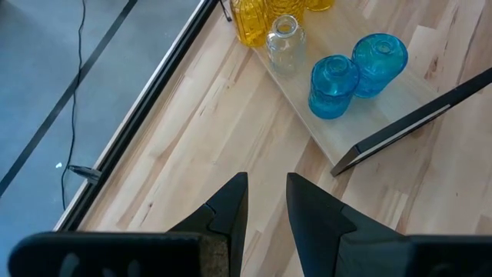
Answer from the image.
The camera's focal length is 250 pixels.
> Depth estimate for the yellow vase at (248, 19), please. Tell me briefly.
Somewhere near 411 mm.
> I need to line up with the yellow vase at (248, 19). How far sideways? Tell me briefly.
Maybe 10 mm to the left.
